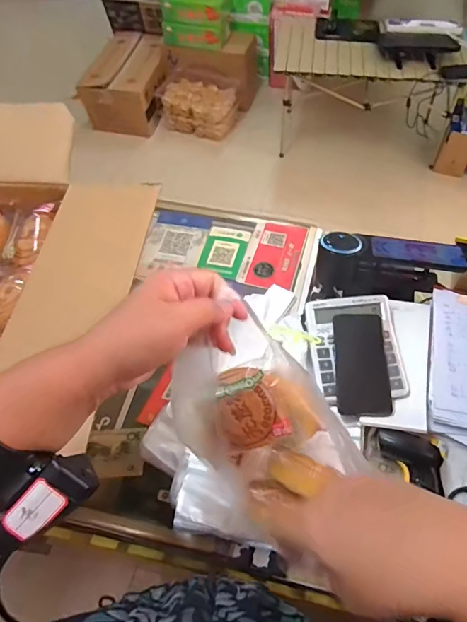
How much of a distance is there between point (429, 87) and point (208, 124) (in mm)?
1161

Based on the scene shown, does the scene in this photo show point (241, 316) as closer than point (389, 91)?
Yes

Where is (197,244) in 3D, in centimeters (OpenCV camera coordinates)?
(-6.4, -12.6, 83.7)

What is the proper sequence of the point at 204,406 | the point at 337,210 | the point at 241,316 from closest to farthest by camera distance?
the point at 241,316, the point at 204,406, the point at 337,210

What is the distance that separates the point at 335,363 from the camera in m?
0.627

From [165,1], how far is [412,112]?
1.469 m

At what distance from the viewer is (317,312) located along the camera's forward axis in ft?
2.201

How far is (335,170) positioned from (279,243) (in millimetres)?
1643

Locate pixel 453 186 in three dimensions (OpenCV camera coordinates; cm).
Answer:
(116.8, -65.1, 215.4)

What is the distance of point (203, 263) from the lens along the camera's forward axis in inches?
32.24

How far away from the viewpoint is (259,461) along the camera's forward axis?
508 millimetres

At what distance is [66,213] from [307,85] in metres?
2.313

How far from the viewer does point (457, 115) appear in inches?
81.05

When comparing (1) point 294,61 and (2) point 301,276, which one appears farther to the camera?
(1) point 294,61

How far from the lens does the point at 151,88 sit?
2.439 metres

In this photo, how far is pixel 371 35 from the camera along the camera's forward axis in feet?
6.888

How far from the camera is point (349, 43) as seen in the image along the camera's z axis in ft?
6.710

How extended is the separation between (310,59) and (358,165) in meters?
0.549

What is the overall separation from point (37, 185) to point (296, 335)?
1.506 feet

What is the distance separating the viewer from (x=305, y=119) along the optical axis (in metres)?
2.291

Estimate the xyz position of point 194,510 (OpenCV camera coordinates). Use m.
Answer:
(-0.044, 0.242, 0.515)

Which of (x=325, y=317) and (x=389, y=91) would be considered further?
(x=389, y=91)

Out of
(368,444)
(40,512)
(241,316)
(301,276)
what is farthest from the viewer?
(301,276)
